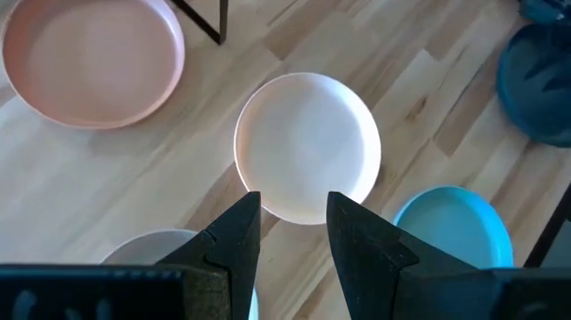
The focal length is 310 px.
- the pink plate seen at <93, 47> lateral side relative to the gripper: Left.
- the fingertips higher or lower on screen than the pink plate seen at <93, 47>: Lower.
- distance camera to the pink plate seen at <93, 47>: 35.4cm.
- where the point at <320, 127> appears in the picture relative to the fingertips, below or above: Above.
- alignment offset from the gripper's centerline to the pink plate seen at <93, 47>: Left: 21.8cm, up: 5.0cm.
